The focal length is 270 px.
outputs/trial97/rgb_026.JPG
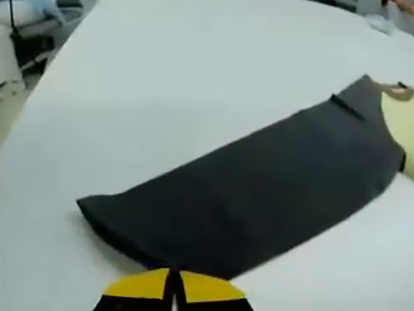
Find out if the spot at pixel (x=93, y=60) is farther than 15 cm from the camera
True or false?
True
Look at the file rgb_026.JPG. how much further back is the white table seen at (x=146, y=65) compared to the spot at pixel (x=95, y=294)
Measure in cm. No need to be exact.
21 cm
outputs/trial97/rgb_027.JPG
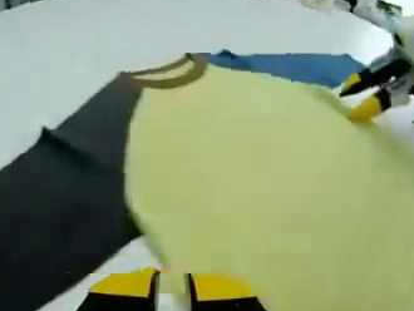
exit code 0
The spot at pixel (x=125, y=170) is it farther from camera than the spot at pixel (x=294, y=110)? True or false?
False
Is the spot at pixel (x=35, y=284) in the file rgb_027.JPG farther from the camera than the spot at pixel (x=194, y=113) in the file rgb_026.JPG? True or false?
False
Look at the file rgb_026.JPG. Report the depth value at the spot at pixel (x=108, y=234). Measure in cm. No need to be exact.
17 cm
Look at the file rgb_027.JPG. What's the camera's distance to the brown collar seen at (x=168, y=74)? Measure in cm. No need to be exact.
34 cm
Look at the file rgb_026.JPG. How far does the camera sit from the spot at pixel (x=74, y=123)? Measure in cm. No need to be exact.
25 cm
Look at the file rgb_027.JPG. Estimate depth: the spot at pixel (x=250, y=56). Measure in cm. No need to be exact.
44 cm
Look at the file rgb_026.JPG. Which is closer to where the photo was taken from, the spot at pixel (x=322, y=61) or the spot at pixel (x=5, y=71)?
The spot at pixel (x=322, y=61)
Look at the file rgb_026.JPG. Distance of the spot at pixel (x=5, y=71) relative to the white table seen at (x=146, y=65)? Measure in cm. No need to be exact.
168 cm
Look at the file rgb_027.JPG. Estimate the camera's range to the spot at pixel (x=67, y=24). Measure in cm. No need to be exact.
48 cm
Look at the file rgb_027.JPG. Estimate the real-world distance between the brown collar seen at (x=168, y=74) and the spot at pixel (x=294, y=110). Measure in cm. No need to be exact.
17 cm
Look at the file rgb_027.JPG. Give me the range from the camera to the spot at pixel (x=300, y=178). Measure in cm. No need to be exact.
25 cm
